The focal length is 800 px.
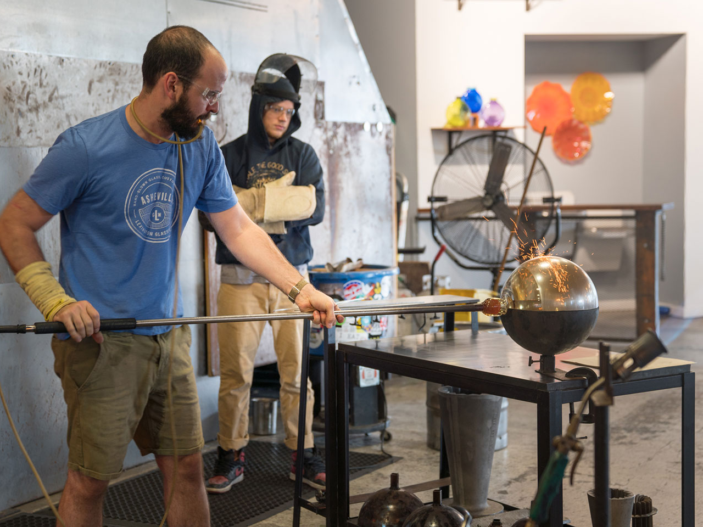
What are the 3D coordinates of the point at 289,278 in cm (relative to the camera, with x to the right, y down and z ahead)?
(-19, 5, 248)

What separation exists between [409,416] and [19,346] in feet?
7.52

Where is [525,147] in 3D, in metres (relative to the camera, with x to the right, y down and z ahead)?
(1.39, -0.93, 6.38)

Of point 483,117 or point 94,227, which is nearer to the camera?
point 94,227

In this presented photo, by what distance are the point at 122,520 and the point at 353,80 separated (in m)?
3.14

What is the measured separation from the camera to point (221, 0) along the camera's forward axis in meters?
4.36

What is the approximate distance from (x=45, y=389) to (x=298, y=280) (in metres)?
1.70

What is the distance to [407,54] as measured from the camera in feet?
26.3

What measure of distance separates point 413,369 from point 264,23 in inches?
111

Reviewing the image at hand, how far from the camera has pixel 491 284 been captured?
810 cm

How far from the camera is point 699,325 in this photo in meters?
7.96

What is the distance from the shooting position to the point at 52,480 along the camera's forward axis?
11.8ft

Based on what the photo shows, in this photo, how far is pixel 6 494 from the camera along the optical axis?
3393 mm

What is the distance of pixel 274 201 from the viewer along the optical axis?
3.71m

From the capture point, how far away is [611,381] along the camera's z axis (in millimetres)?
1491

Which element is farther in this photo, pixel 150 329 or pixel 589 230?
pixel 589 230

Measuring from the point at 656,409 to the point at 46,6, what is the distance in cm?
400

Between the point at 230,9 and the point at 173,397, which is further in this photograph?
the point at 230,9

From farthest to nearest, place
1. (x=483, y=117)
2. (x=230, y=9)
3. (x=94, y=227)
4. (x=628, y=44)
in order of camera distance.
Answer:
(x=628, y=44), (x=483, y=117), (x=230, y=9), (x=94, y=227)

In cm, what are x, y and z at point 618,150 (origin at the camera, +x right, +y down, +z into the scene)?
(317, -134, 948)

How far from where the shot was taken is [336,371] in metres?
2.79

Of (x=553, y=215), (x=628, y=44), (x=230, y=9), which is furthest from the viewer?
(x=628, y=44)

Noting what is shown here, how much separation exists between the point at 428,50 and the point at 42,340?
18.0 feet
